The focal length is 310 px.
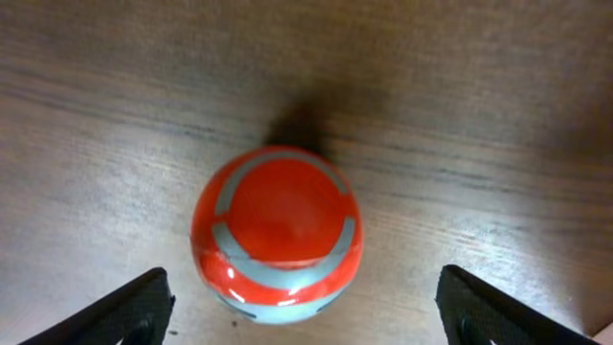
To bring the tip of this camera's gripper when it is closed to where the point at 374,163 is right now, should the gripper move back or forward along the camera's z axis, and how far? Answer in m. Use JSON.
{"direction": "forward", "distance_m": 0.033}

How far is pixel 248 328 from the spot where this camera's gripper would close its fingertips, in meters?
0.119

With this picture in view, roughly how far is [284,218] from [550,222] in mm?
115

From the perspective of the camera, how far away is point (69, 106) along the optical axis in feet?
0.449

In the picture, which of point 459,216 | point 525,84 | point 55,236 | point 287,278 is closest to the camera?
point 287,278

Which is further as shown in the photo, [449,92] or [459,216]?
[459,216]

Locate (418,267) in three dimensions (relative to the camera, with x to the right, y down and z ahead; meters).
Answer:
(0.053, 0.046, 0.149)

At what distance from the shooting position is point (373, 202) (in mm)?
137

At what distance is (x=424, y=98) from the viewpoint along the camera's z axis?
11.3cm

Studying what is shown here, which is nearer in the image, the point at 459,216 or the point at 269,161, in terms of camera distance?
the point at 269,161

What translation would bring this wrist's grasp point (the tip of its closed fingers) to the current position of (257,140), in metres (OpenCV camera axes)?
(-0.020, -0.047, 0.036)

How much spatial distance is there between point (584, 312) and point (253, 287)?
0.535 ft

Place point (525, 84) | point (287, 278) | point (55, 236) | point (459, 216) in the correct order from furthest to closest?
point (55, 236) → point (459, 216) → point (525, 84) → point (287, 278)

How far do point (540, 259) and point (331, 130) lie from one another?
0.110 metres

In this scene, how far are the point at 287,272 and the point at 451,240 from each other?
0.088 m

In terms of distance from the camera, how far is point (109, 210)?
0.532ft

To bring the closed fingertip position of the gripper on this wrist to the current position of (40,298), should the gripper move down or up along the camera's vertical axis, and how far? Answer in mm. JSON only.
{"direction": "down", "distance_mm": 52}

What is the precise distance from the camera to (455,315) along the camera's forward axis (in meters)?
0.085

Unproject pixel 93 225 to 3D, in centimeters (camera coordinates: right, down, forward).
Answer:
(-11.8, 2.9, 17.0)

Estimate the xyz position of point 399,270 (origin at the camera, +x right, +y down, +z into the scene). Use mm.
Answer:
(45, 48, 152)

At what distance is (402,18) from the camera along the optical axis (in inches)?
4.04

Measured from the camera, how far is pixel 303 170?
9.5 cm

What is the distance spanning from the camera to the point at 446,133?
11.8 centimetres

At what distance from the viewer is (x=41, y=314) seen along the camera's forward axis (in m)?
0.220

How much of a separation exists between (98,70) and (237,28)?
6.4cm

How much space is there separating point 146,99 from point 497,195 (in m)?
0.151

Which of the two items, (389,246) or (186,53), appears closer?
(186,53)
